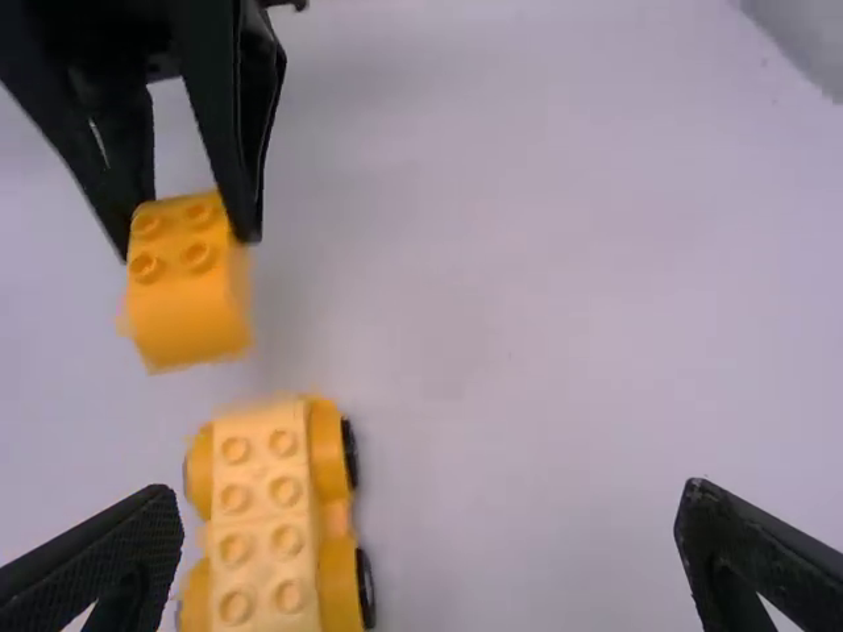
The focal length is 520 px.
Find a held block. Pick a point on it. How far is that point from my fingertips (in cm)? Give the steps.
Where the fingertips would meet: pixel (426, 511), depth: about 9.5 cm
Held block: pixel (195, 282), depth: about 15.2 cm
Forward = object depth - fingertip depth = 15.2 - 9.5 = 5.7 cm
Right of the fingertips: about -6.8 cm
Down from the fingertips: about -4.7 cm
Total distance = sqrt(forward^2 + right^2 + down^2) = sqrt(5.7^2 + (-6.8)^2 + (-4.7)^2) = 10.0 cm
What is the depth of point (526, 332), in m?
0.244
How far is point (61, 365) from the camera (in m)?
0.234
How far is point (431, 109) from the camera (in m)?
0.317
